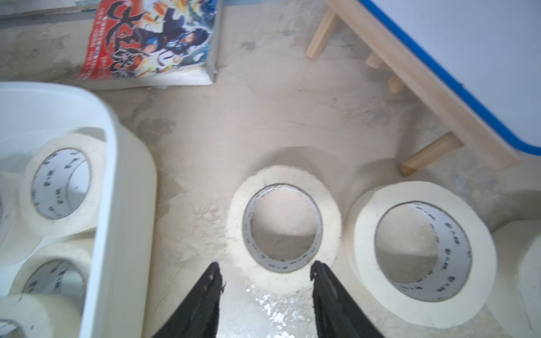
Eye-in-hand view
Input: Do I correct left or right to get aligned with the flat-lying roll located at <46, 316>?
Output: Left
Input: Teleop check — nudging the hand 0.05 m forward, would it still be short of the flat-lying roll located at <46, 316>? Yes or no?
Output: No
Input: If we only count the gripper's forward direction, how far is the removed roll located at <62, 180> from the fingertips?
Output: 0.163 m
Input: State whether the removed roll located at <62, 180> appears left or right of the gripper.
Output: Left
Input: How far does the TCP still need to travel forward to reach the level of the comic book?
Output: 0.261 m
Input: camera view, up or down, to get the fingers pointed at the comic book
Output: Up
